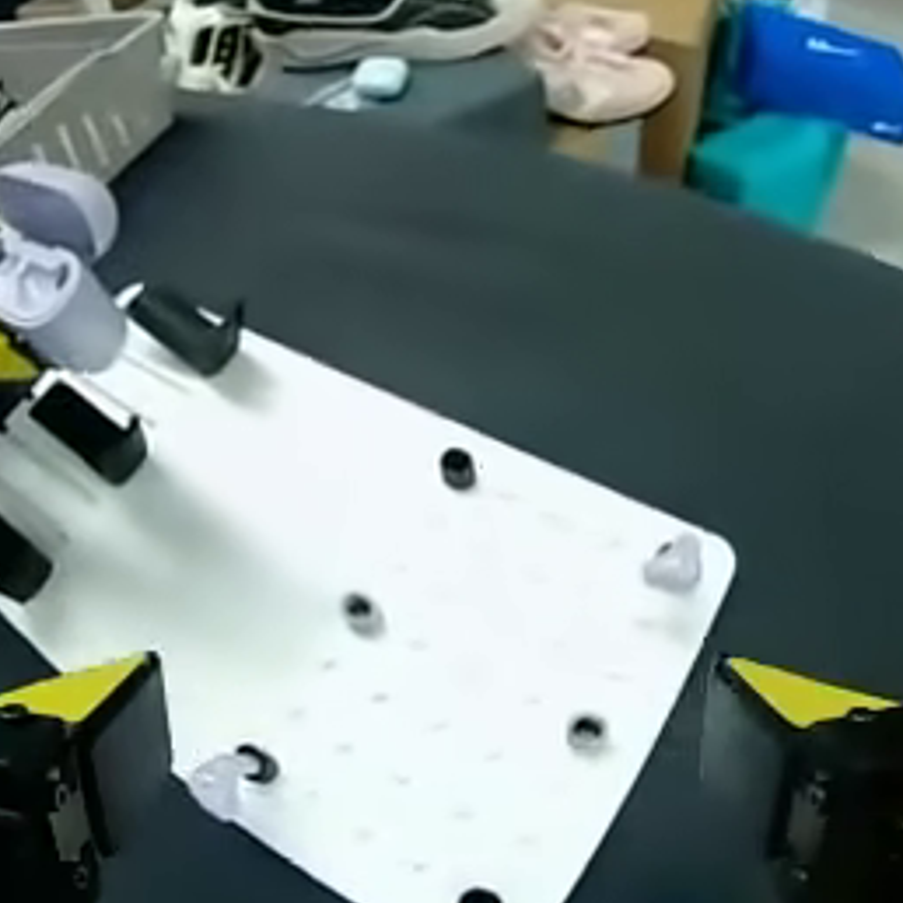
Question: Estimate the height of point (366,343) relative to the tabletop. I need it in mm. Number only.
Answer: 0

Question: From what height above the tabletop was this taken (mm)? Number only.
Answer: 234

